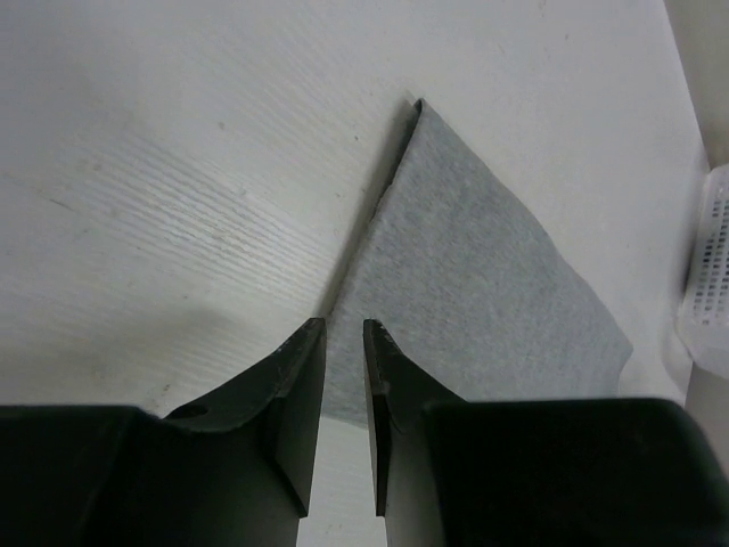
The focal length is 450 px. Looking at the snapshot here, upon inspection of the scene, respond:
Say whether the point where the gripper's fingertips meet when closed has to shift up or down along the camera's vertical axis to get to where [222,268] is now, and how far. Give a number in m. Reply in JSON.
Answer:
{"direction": "up", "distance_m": 0.021}

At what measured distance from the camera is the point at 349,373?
0.216 m

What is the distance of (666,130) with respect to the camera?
0.524m

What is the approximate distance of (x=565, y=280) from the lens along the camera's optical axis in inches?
14.55

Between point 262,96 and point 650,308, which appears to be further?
point 650,308

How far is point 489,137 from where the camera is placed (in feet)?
0.919

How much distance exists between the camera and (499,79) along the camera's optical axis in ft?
0.928

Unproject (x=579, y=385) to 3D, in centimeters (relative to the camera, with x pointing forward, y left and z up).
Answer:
(41.0, -20.7, -9.8)

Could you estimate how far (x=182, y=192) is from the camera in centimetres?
15.9

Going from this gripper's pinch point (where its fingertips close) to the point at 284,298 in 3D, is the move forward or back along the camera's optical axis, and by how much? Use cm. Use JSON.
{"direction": "forward", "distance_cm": 4.1}

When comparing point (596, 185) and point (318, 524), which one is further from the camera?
point (596, 185)

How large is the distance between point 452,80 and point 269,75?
0.121 m

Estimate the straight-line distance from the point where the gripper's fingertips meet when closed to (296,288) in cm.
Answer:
5.1

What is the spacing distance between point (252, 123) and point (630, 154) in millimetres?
430

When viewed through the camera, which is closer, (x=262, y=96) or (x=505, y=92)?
(x=262, y=96)

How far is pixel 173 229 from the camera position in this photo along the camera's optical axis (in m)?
0.158

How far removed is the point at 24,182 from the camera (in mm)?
128

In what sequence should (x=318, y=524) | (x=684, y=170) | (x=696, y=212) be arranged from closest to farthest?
(x=318, y=524) → (x=684, y=170) → (x=696, y=212)

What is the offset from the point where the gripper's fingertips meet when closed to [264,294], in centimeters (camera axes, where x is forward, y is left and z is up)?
(3.5, 3.3, 1.1)

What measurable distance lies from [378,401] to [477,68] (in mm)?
249

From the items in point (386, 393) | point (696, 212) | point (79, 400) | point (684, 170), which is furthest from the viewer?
point (696, 212)

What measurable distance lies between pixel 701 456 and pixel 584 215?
15.77 inches

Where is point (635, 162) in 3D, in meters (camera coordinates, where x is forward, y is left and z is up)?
(0.460, -0.292, 0.123)

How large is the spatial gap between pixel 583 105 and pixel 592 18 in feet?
0.239

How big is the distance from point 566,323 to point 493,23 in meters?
0.242

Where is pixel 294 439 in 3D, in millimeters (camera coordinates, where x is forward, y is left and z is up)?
(84, 12, -30)

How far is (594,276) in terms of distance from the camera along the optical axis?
412 millimetres
